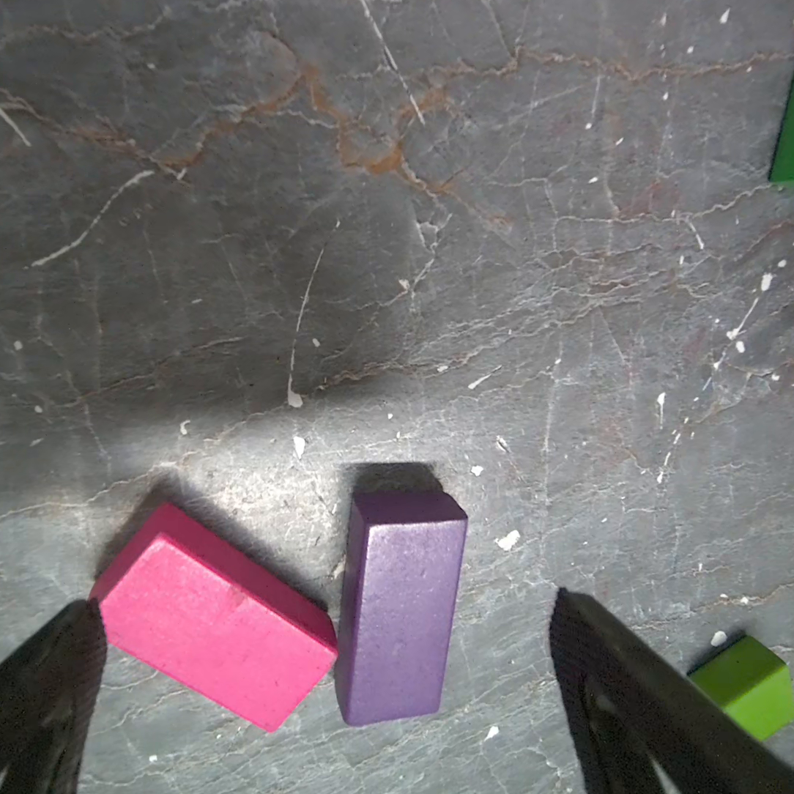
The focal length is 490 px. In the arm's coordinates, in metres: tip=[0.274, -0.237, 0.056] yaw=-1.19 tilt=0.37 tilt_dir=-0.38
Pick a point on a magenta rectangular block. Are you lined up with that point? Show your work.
Magenta rectangular block: pixel (201, 615)
Going straight down, the gripper lands at: (290, 519)
Error right in the image: about -0.024 m
Error up in the image: about -0.013 m
Image right, in the arm's axes = (cos(yaw), sin(yaw)) = (cos(-1.19), sin(-1.19)) = (0.372, -0.928)
Image up, in the arm's axes = (-sin(yaw), cos(yaw)) = (0.928, 0.372)
Move = error right * image right + error up * image up = -0.024 * (0.372, -0.928) + (-0.013) * (0.928, 0.372) = (-0.021, 0.017) m
Target = tip + move = (0.274, -0.237) + (-0.021, 0.017) = (0.253, -0.220) m
Distance to move = sqrt((-0.021)^2 + 0.017^2) = 0.027 m
Lined up (within 0.02 m)? 0.027 >= 0.02, so no
